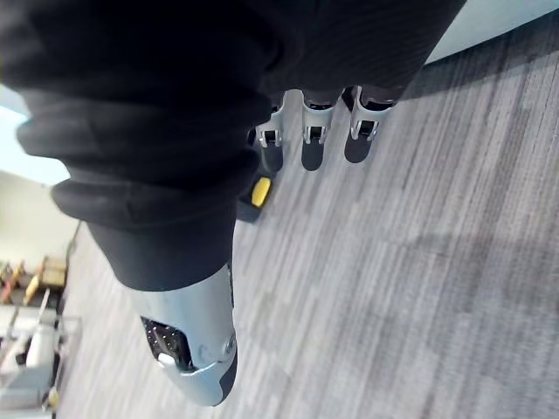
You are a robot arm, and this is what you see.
Checking: how far is point (436, 26) from my camera right now (centimeters)? Tell me briefly.
Roughly 6.4 cm.
Between point (521, 298) and point (219, 360), which is nearer the lens? Tell me briefly.
The nearer one is point (219, 360).
How far would I have to move to get from point (328, 236) to point (393, 296) in a straight line (centimeters)? Tell me briefly.
Best guess: 27.6 cm.
Which has the larger depth value, point (486, 271) or point (351, 393)? Tell me briefly.
Point (351, 393) is farther.
Is point (393, 296) more in the foreground than point (328, 236)?
yep
Give an estimate of the distance between point (486, 271) and point (521, 298). Report lengths in centimeters. Tell me briefly.
My estimate is 7.2 cm.
